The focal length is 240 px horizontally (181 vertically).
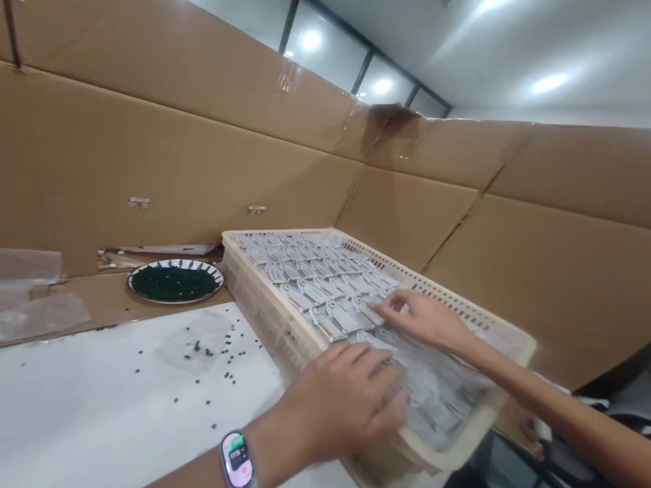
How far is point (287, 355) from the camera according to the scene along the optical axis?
42.8 cm

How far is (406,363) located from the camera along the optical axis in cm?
36.3

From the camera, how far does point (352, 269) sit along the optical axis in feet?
2.086

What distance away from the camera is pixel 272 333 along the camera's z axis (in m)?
0.468

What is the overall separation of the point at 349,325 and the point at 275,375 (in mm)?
165

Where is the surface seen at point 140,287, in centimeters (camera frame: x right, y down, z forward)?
(-36.9, 11.6, 46.4)

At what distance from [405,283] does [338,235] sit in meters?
0.290

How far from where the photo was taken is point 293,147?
0.579 metres

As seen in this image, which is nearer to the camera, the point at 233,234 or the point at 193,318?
the point at 193,318

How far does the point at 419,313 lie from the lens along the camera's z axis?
14.78 inches

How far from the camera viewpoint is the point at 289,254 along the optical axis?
23.20 inches

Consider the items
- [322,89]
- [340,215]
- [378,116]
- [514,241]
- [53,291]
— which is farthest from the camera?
[340,215]

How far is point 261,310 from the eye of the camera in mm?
477

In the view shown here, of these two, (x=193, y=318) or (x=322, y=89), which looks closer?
(x=193, y=318)

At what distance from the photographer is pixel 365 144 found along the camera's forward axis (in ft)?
2.330

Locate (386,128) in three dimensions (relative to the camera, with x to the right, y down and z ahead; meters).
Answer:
(0.176, -0.442, 0.698)

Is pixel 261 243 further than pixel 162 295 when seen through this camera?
Yes

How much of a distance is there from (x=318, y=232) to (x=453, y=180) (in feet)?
1.383

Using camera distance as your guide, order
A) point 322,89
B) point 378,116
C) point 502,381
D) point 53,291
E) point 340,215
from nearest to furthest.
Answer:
point 502,381, point 53,291, point 322,89, point 378,116, point 340,215

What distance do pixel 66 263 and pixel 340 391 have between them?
569 millimetres

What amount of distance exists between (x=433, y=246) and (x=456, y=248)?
0.169 feet

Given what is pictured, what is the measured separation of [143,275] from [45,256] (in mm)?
160

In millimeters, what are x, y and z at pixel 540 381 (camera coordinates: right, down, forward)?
(233, 197, 303)
